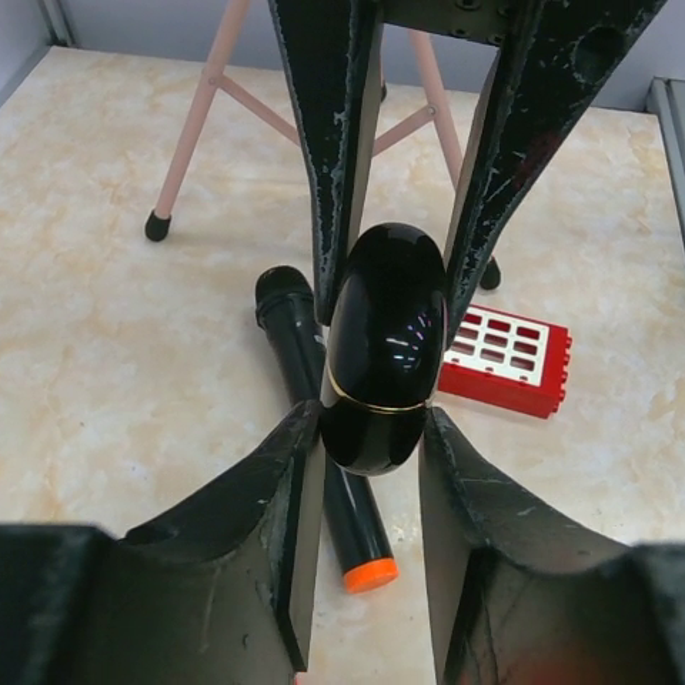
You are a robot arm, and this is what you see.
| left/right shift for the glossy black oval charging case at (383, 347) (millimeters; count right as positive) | 3 |
